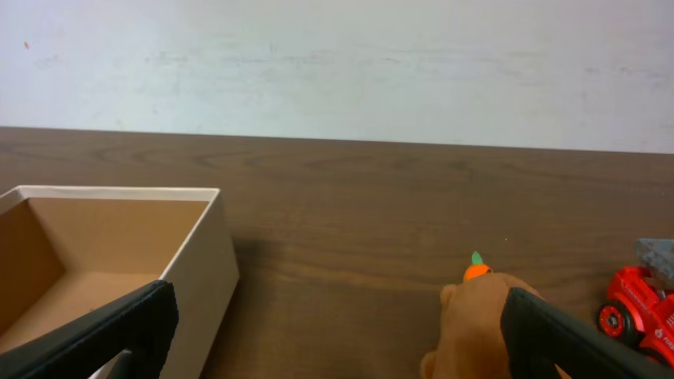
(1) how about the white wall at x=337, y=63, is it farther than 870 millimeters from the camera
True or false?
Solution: False.
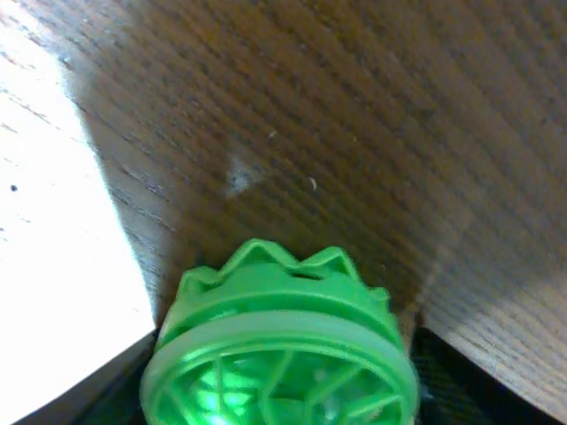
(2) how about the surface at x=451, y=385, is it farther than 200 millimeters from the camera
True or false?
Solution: False.
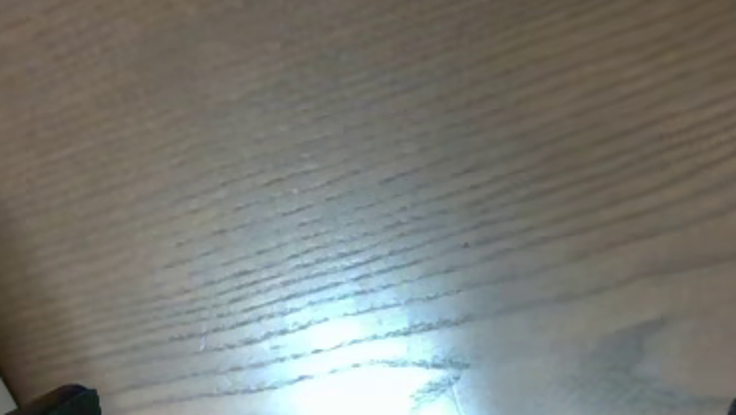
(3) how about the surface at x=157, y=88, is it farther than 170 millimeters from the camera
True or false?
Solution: True.
